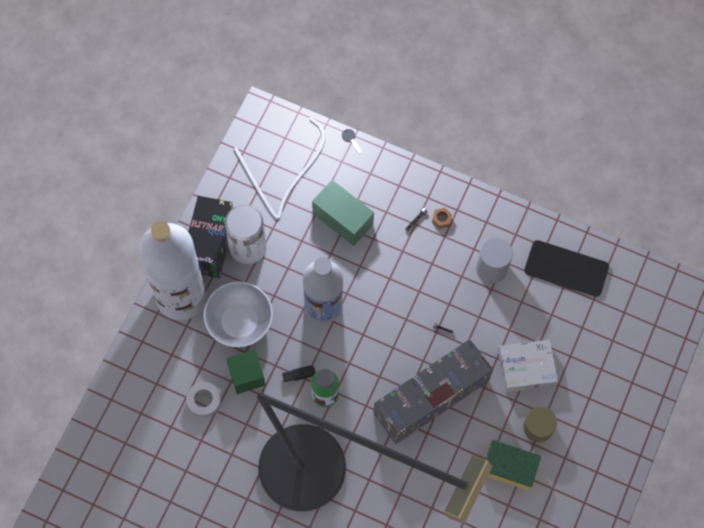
From the camera, how far is the sponge at [512, 464] in m? Number only.

2.33

From the camera, how far is pixel [529, 357] in m? Number only.

2.40

From the camera, how far is the block at [342, 213] in m? Number only.

2.46

